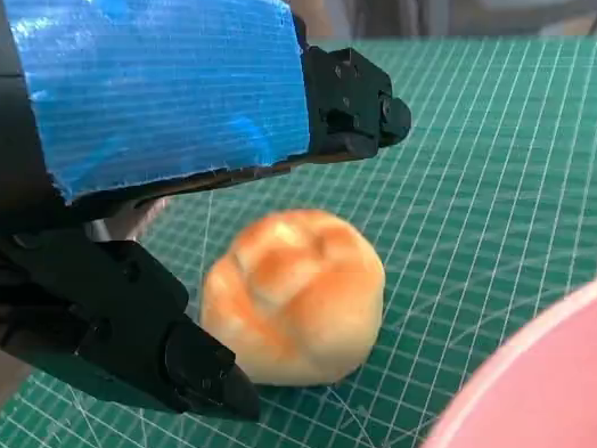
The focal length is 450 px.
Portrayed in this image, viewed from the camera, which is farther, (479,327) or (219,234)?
(219,234)

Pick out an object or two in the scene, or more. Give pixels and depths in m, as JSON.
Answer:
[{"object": "round golden bread roll", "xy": [292, 295], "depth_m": 0.165}]

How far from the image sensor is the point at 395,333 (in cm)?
19.0

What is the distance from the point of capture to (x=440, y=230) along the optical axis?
219 mm

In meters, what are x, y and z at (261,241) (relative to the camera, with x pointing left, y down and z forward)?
(0.015, 0.007, 0.183)

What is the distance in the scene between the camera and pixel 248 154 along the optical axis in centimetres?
7.4

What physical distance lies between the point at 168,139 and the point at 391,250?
0.563 feet

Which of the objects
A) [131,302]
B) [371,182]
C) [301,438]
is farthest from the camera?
[371,182]

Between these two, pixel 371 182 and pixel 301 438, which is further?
pixel 371 182

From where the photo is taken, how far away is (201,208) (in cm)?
28.3

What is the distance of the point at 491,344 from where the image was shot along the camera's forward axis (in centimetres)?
17.4

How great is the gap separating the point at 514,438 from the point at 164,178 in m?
0.081

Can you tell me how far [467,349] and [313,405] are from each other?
66 mm

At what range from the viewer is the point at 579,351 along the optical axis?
0.280 ft

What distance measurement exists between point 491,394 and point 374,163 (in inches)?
7.82

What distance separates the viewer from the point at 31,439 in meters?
0.207

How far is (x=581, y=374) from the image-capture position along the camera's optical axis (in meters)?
0.089

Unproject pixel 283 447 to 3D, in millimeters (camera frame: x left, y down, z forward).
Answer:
(6, 88, 172)
